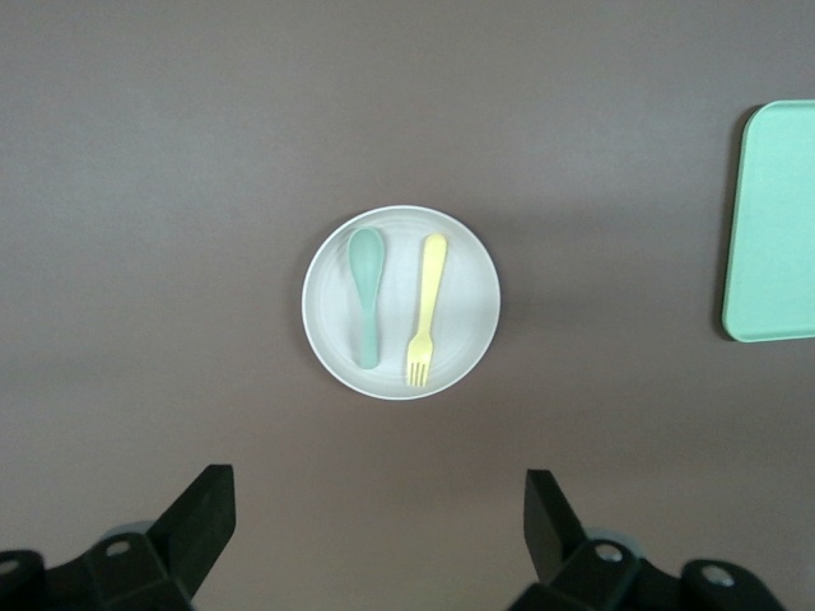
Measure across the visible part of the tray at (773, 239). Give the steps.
Actual size ≈ 26.5 cm
Edges: (767, 105), (767, 340)
Size in the image = 340 - 105 = 235 px
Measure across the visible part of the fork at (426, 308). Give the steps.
Actual size ≈ 16.4 cm
Edges: (415, 386), (437, 234)
Size in the image = √((437 - 415)² + (386 - 234)²) = 154 px
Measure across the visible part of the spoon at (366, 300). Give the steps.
Actual size ≈ 14.7 cm
Edges: (366, 228), (366, 368)
Size in the image = 368 - 228 = 140 px
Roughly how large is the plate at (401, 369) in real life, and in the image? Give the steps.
Actual size ≈ 20.4 cm
Edges: (302, 303), (501, 303)
Size in the image = 501 - 302 = 199 px
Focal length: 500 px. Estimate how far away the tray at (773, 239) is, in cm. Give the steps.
Depth = focal length × actual size / size in the image = 500 × 26.5 / 235 = 56.4 cm
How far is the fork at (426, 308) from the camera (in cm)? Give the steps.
Depth = focal length × actual size / size in the image = 500 × 16.4 / 154 = 53.2 cm
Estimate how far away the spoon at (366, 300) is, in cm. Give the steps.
Depth = focal length × actual size / size in the image = 500 × 14.7 / 140 = 52.5 cm
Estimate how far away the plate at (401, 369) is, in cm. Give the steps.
Depth = focal length × actual size / size in the image = 500 × 20.4 / 199 = 51.3 cm
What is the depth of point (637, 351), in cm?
57.0
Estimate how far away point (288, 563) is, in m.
0.568
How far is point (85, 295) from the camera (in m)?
0.476
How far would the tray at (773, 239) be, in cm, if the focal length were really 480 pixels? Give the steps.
Depth = focal length × actual size / size in the image = 480 × 26.5 / 235 = 54.1 cm
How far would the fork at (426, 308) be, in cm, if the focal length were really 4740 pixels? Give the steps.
Depth = focal length × actual size / size in the image = 4740 × 16.4 / 154 = 504.8 cm
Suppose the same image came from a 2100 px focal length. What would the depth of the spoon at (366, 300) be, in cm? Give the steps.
Depth = focal length × actual size / size in the image = 2100 × 14.7 / 140 = 220.5 cm
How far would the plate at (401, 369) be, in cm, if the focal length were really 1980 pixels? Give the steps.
Depth = focal length × actual size / size in the image = 1980 × 20.4 / 199 = 203.0 cm
